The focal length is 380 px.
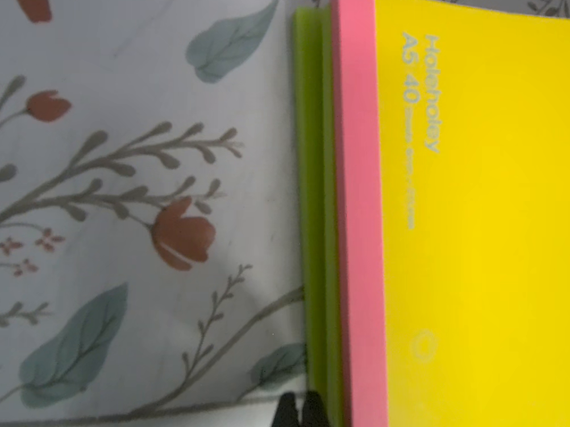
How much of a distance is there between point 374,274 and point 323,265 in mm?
18

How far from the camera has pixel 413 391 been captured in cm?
9.9

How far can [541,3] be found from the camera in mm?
132

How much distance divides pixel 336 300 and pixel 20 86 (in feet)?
0.30

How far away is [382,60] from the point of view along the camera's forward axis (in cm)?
9.3

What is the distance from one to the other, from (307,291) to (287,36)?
0.07 m

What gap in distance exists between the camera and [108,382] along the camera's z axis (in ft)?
0.32

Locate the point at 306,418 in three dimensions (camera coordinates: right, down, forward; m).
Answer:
(0.005, 0.042, 0.085)

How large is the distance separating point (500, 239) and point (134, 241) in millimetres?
98

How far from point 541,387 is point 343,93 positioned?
3.78 inches

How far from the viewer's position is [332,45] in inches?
3.70

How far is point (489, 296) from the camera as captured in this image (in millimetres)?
104

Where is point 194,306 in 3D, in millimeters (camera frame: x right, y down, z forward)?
(-23, 23, 102)

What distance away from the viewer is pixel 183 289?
0.10 m

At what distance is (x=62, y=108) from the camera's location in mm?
93

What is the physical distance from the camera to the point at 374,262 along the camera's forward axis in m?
0.09

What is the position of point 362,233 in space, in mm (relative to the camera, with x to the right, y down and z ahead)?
(19, 4, 92)
